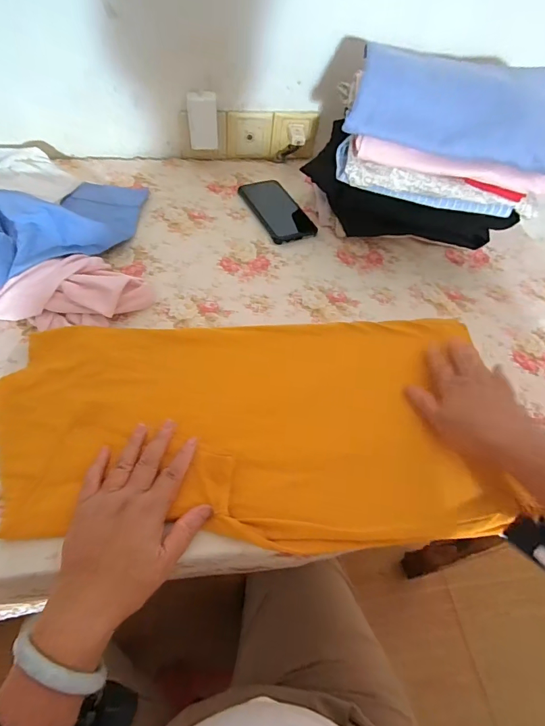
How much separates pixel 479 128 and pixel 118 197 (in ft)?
1.77

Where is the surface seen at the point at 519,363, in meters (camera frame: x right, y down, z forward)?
(0.334, 0.000, 0.553)

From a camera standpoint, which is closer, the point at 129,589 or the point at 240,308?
the point at 129,589

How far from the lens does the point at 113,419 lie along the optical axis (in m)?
0.44

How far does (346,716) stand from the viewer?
414 mm

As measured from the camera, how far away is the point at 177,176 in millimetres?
722

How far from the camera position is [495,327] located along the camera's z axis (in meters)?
0.59

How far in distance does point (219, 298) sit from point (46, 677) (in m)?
0.43

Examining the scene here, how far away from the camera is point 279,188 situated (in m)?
0.71

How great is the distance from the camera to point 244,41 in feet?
2.15

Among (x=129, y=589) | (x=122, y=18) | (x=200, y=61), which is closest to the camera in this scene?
(x=129, y=589)

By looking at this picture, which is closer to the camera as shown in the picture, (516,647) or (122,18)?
(122,18)

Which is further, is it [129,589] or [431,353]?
[431,353]

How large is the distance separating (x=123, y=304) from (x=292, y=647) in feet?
1.66

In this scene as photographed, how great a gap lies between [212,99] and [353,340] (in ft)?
1.63

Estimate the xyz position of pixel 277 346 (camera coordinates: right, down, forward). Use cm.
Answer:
(0.6, -2.2, 50.1)

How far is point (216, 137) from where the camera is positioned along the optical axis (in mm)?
717

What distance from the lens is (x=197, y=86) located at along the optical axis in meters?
0.68

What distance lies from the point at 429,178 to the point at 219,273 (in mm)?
317

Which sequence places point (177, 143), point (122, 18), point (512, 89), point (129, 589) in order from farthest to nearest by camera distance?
1. point (177, 143)
2. point (122, 18)
3. point (512, 89)
4. point (129, 589)

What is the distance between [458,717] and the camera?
101.8 cm

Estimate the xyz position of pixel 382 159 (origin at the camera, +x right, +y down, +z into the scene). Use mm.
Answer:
(147, -273, 532)

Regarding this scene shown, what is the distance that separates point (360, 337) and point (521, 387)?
0.714 ft
